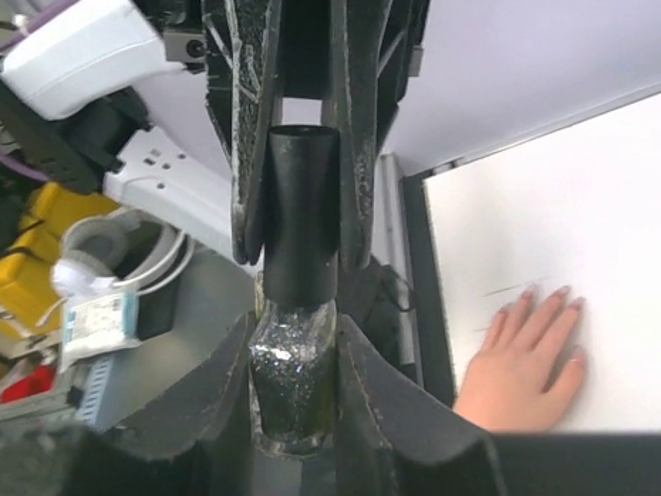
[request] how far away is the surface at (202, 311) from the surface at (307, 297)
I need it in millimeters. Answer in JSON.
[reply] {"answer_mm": 694}
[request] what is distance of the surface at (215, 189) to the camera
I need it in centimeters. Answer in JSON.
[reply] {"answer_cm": 48.2}
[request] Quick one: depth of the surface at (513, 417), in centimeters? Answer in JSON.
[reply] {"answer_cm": 45.7}
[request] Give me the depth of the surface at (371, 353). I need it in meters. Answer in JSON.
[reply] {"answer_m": 0.114}
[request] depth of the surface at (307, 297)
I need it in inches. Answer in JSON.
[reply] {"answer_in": 4.7}
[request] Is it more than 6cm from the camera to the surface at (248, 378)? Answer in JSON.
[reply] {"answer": true}
